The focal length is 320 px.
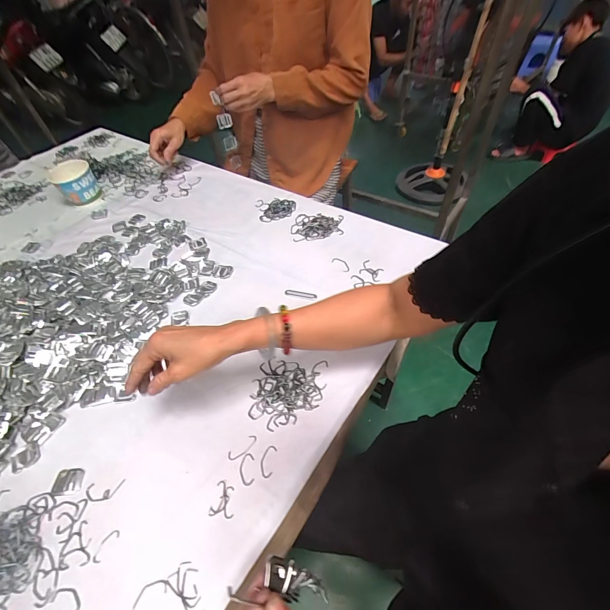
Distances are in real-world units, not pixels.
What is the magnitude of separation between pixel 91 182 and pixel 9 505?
2.286ft

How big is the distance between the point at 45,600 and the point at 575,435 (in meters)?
0.515

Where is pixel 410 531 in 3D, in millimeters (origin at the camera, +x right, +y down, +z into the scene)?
(132, 286, 387)

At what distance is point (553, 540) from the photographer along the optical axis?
0.207 metres

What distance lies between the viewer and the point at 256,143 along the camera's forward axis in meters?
0.943

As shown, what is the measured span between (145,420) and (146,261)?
346 millimetres

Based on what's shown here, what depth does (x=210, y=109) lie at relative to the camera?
879mm

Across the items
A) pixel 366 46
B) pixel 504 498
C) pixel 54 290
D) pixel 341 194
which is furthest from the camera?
pixel 341 194

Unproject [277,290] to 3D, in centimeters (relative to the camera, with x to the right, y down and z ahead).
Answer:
(-5.0, -2.4, 58.2)

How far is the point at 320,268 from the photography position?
0.609m

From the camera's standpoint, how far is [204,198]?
0.797 metres

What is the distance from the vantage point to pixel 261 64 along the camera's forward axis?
83.3 centimetres

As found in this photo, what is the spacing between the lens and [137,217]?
0.760 m

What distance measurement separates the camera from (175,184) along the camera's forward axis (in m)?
0.851

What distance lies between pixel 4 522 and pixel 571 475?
58.0 centimetres

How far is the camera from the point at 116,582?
32.6 centimetres

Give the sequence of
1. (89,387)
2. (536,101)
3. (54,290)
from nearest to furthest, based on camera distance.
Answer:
(89,387)
(54,290)
(536,101)

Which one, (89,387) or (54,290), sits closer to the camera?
(89,387)

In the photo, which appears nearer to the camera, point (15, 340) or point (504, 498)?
point (504, 498)

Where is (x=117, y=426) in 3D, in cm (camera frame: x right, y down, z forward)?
(-26.3, 17.0, 43.9)

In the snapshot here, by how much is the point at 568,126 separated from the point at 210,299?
2.573 metres

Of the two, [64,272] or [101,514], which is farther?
[64,272]

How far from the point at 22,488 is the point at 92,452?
88 mm
